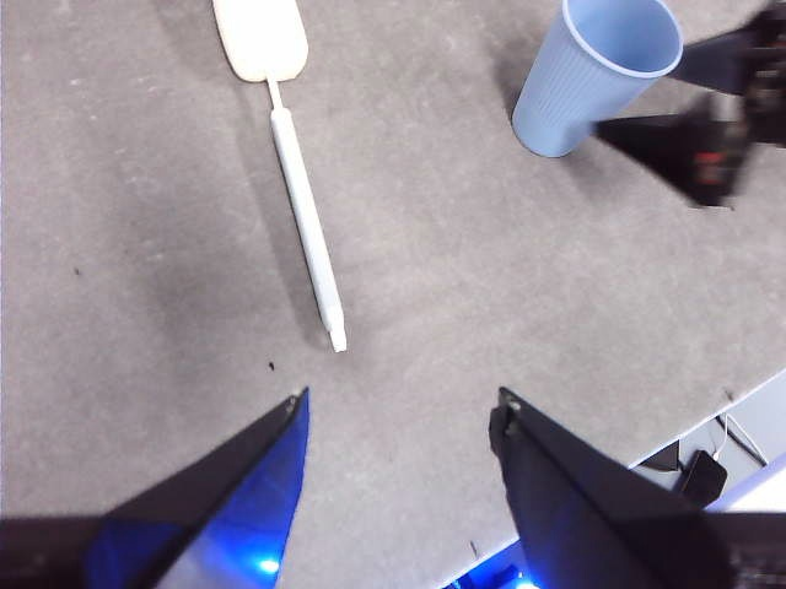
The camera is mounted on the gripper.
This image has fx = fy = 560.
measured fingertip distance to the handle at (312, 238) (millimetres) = 232
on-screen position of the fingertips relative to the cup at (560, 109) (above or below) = below
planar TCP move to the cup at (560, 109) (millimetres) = right by 111, then up by 57
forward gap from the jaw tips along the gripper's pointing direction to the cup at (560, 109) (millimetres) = 298
